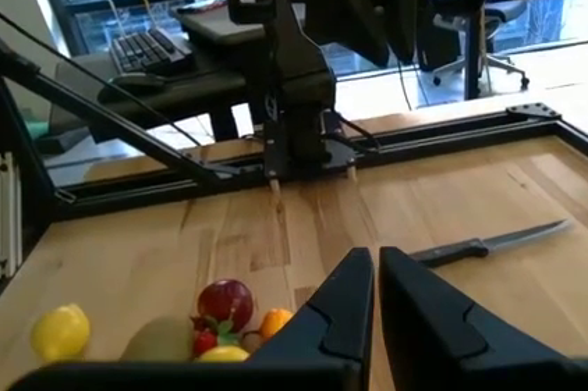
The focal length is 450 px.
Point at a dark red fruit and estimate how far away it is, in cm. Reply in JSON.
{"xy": [225, 297], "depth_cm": 38.0}
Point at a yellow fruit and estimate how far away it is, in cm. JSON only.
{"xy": [60, 331], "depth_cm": 37.7}
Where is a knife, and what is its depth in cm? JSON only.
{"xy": [475, 248], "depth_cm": 44.6}
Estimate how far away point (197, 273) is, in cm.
47.5
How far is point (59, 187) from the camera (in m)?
0.642
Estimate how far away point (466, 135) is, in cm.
65.7
